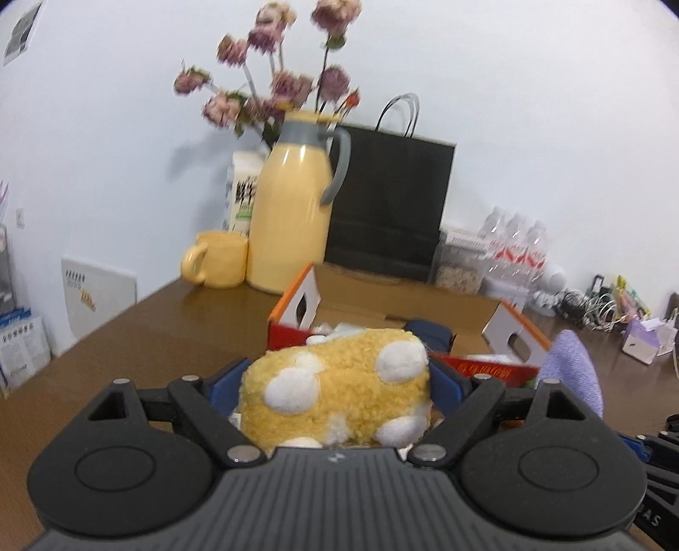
Which one is closer to the lens, the point at (371,91) or the yellow plush toy at (340,382), in this image?
the yellow plush toy at (340,382)
I'm checking: the point at (186,126) further than 100 centimeters from the camera? (Y/N)
N
Please tell me the depth of the point at (483,232) as seen from the camera.
71.4 centimeters
Camera-to-point at (141,329) range?
34.3 centimeters
distance camera the point at (163,182)
75.9 centimeters
Which is nearer in depth, the point at (245,166) or the point at (119,116)?
the point at (245,166)
Taking depth into account, what's the distance between the point at (119,116) and the yellow plush toy at (340,382)?
105.1 centimeters
